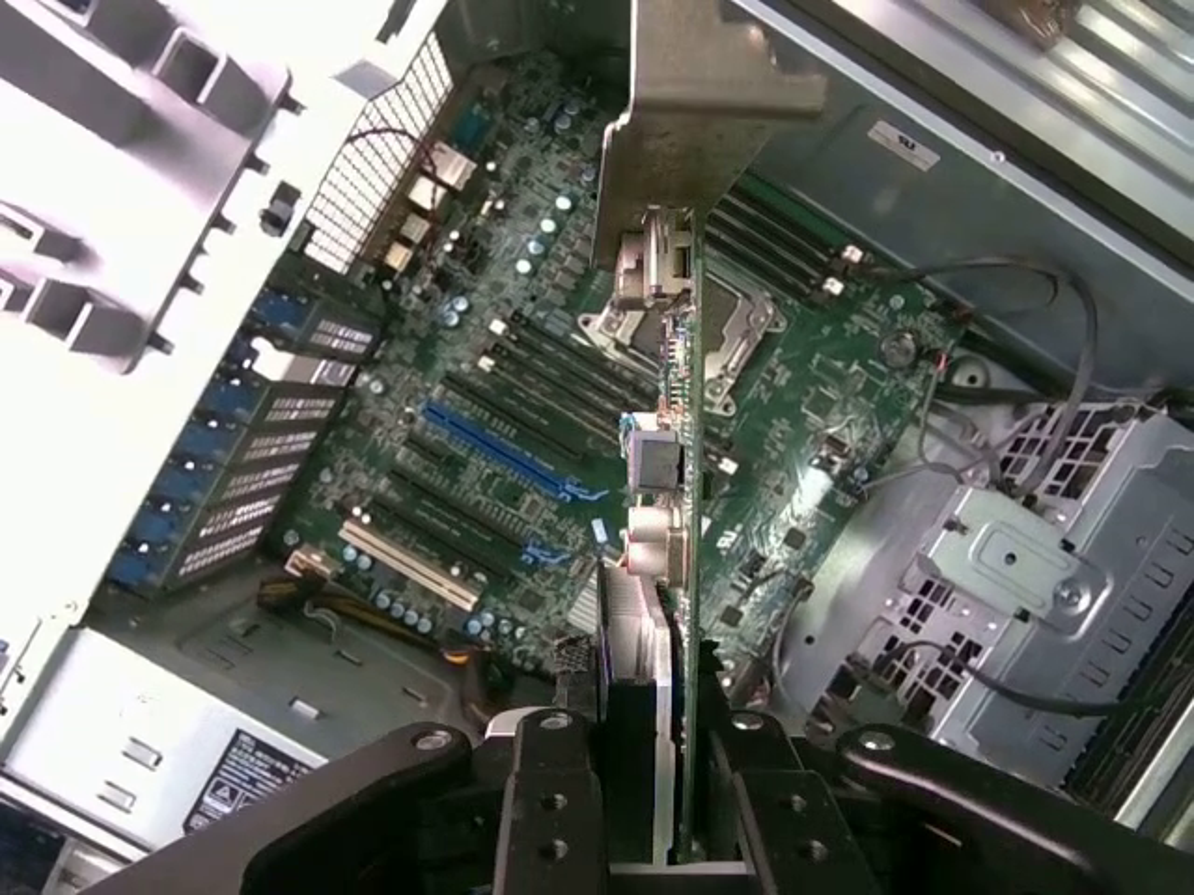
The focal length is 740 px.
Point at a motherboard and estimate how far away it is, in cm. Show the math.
Location: (461, 498)
Edges: (376, 288), (833, 537)
Span in pixels = √((833 − 376)² + (537 − 288)²) = 520 px
Physical span ≈ 29.9 cm
Depth = focal length × physical span / span in pixels = 740 × 29.9 / 520 = 42.5 cm
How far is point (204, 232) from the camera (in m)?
0.425
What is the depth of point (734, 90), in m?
0.096
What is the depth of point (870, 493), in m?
0.431
